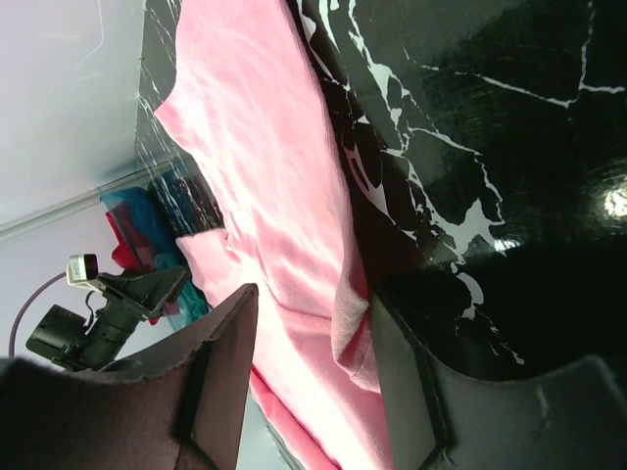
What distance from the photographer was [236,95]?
16.8cm

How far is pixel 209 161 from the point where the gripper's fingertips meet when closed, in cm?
13.4

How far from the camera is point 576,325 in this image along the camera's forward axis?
0.082m

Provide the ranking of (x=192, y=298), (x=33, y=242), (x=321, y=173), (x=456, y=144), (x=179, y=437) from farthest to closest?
(x=33, y=242), (x=192, y=298), (x=321, y=173), (x=456, y=144), (x=179, y=437)

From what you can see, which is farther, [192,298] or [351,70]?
[192,298]

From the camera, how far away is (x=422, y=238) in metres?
0.113

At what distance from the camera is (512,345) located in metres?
0.102

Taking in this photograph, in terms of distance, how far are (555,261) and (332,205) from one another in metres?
0.077

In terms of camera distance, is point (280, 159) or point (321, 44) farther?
point (280, 159)

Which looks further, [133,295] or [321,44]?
[133,295]

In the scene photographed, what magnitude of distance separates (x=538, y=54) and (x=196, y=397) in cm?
8.7

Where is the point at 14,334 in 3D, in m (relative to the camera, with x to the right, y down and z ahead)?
(-0.629, 0.198, 0.786)

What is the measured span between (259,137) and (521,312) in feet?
0.403

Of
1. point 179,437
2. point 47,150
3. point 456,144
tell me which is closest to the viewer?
point 179,437

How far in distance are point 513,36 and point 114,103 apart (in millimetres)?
393

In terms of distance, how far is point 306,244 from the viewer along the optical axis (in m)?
0.168

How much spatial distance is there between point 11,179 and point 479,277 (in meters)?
0.561

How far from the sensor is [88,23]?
8.67 inches

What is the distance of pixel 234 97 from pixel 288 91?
0.049 m

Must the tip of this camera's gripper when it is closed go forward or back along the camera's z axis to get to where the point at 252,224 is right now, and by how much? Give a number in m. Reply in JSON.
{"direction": "forward", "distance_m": 0.070}

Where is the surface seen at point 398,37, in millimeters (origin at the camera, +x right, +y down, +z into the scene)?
(18, -46, 86)

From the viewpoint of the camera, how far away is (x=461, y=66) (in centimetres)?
7.7

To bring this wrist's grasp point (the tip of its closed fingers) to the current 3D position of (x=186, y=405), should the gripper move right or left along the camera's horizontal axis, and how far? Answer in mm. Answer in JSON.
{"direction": "left", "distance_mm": 22}

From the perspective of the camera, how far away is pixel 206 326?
0.097 metres

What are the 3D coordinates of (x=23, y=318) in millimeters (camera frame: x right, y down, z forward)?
(-615, 166, 792)

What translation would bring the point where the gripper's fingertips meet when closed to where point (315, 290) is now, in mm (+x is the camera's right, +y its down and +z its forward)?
(1, 4, 26)

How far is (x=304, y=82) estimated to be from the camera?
121mm
